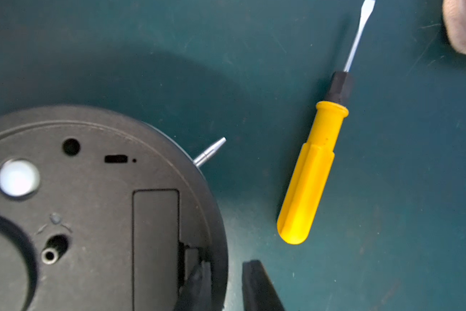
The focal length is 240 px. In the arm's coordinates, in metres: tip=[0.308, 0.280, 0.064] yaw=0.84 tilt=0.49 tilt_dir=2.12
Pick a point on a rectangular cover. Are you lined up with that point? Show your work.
Rectangular cover: at (155, 266)
Spot straight below the gripper: (222, 277)
Error right in the picture ≈ -0.027 m
Error up in the picture ≈ 0.006 m
Picture right, in the arm's axes = (cos(yaw), sin(yaw)) = (cos(0.84), sin(0.84)) = (0.667, 0.745)
Picture up, in the arm's axes = (-sin(yaw), cos(yaw)) = (-0.745, 0.667)
Move = error right × picture right + error up × picture up = -0.027 × (0.667, 0.745) + 0.006 × (-0.745, 0.667) = (-0.022, -0.016) m
New position = tip + move = (0.308, 0.280) + (-0.022, -0.016) = (0.286, 0.264) m
Length of the move = √((-0.022)² + (-0.016)²) = 0.027 m
Lined up (within 0.02 m)? 0.027 ≥ 0.02, so no
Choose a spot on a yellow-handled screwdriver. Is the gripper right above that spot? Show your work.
Yellow-handled screwdriver: at (312, 180)
Spot straight below the gripper: (222, 277)
Error right in the picture ≈ 0.059 m
Error up in the picture ≈ 0.030 m
Picture right, in the arm's axes = (cos(yaw), sin(yaw)) = (cos(0.84), sin(0.84)) = (0.667, 0.745)
Picture up, in the arm's axes = (-sin(yaw), cos(yaw)) = (-0.745, 0.667)
Move = error right × picture right + error up × picture up = 0.059 × (0.667, 0.745) + 0.030 × (-0.745, 0.667) = (0.017, 0.064) m
New position = tip + move = (0.308, 0.280) + (0.017, 0.064) = (0.325, 0.344) m
Length of the move = √(0.017² + 0.064²) = 0.066 m
Lined up (within 0.02 m)? 0.066 ≥ 0.02, so no
